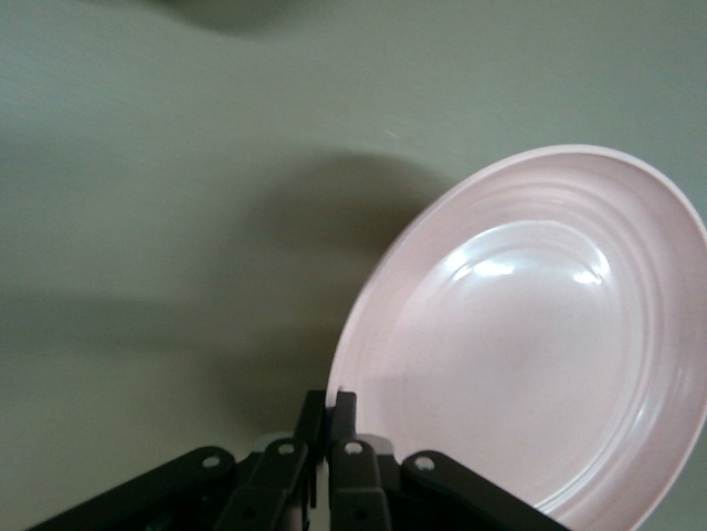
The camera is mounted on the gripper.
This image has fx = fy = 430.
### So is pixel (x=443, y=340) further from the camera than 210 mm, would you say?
No.

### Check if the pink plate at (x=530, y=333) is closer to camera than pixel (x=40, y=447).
Yes.

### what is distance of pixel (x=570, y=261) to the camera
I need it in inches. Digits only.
6.8

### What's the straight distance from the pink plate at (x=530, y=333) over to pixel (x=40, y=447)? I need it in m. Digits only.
0.276

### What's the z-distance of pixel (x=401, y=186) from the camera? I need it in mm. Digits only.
259

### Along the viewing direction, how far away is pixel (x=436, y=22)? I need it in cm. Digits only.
24.1

